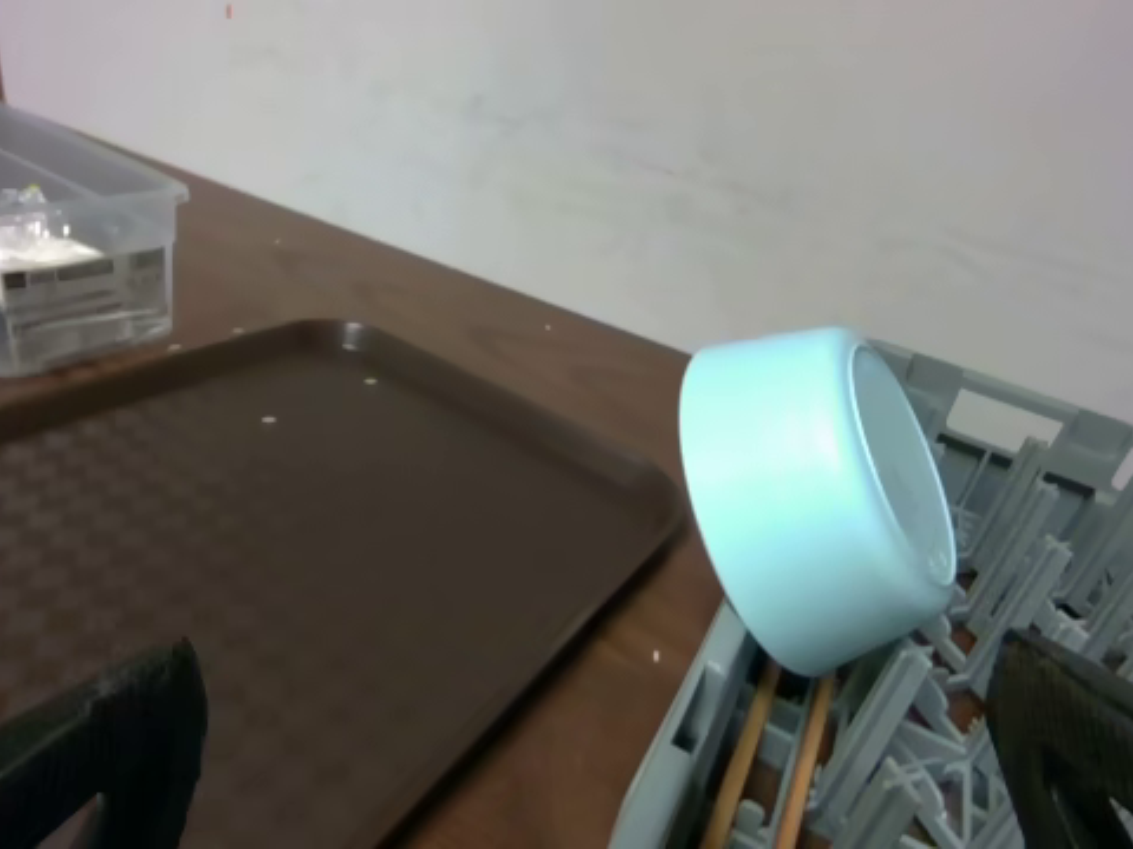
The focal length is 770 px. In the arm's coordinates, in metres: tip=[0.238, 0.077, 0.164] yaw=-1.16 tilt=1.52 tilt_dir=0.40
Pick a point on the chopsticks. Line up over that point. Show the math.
Chopsticks: pixel (803, 760)
Where the gripper would land: below the picture
Offset right in the picture ≈ 0.103 m
Offset up in the picture ≈ 0.125 m
Picture right, in the arm's axes = (cos(yaw), sin(yaw)) = (cos(-1.16), sin(-1.16)) = (0.399, -0.917)
Picture up, in the arm's axes = (-sin(yaw), cos(yaw)) = (0.917, 0.399)
Move = offset right × picture right + offset up × picture up = 0.103 × (0.399, -0.917) + 0.125 × (0.917, 0.399) = (0.156, -0.045) m
Goal = tip + move = (0.238, 0.077) + (0.156, -0.045) = (0.394, 0.032) m
Length of the move = √(0.156² + (-0.045)²) = 0.162 m
Already lined up (within 0.02 m)? 0.162 ≥ 0.02, so no
